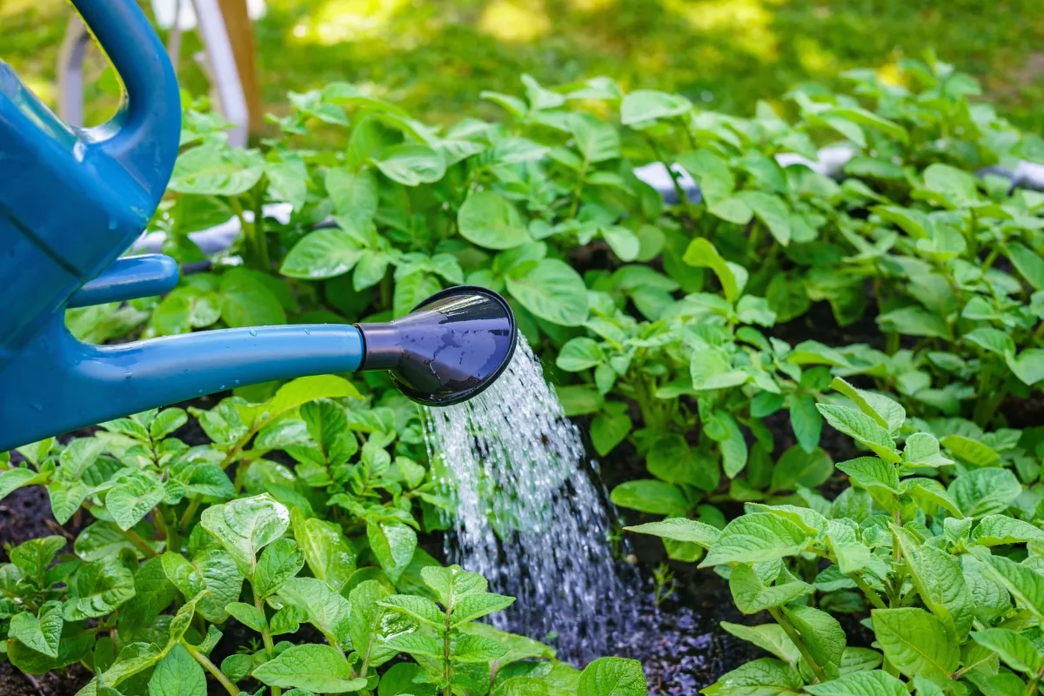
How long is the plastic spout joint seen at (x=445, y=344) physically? approx. 4.2 in
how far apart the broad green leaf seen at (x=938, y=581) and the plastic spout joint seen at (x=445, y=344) approx. 13.8 in
